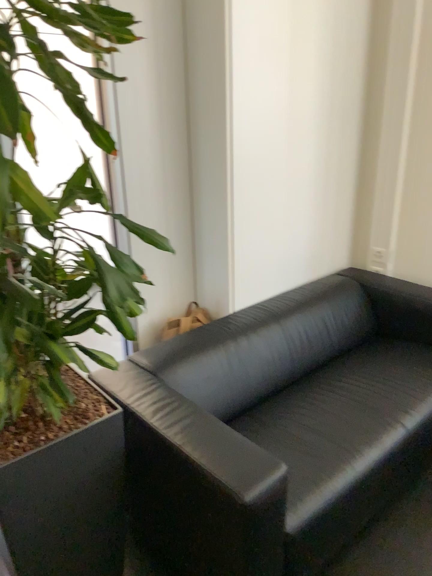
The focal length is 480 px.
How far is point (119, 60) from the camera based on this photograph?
1.90m

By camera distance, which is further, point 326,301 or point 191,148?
point 326,301

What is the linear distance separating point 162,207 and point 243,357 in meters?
0.79

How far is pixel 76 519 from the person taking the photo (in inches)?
57.6

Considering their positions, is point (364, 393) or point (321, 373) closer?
point (364, 393)

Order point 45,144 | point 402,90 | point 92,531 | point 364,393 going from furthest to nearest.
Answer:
1. point 45,144
2. point 402,90
3. point 364,393
4. point 92,531

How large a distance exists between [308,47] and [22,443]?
2103mm

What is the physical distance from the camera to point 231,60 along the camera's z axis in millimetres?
1986

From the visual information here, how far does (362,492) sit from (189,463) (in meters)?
0.84

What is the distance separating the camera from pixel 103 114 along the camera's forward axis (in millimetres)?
1933

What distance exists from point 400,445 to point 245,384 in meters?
0.68

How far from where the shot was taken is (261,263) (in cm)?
245

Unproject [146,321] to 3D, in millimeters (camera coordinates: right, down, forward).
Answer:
(-340, 198, 2355)

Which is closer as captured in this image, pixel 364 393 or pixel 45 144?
pixel 364 393

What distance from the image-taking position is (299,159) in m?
2.47

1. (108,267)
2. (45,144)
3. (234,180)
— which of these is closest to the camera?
(108,267)

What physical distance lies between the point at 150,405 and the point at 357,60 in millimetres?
2166

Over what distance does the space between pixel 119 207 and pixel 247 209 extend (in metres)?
0.61

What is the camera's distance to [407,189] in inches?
99.5

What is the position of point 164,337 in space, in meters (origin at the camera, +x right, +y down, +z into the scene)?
(-0.22, 0.25, 2.10)

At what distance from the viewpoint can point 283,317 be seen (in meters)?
2.31

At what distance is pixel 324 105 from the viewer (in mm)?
2506

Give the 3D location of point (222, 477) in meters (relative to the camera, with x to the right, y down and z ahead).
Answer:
(0.02, 0.53, 1.29)
